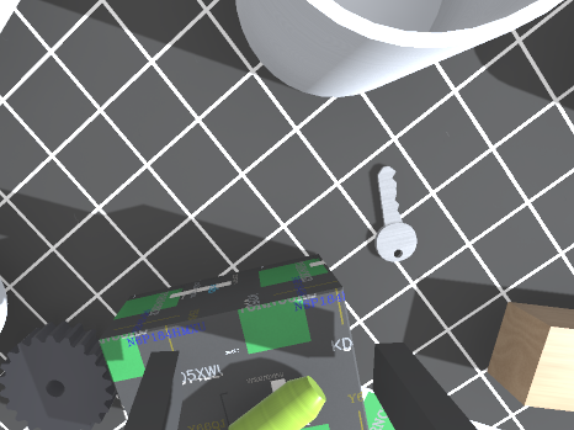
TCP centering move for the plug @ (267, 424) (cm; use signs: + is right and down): -0.3, +2.1
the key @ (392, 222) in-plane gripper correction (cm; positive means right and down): +5.8, -4.0
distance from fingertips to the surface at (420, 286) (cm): 9.9
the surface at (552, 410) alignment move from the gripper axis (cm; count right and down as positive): +15.0, +5.8
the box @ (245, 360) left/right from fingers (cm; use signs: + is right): -1.0
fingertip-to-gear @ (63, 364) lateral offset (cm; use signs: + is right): -9.4
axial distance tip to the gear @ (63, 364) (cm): 5.0
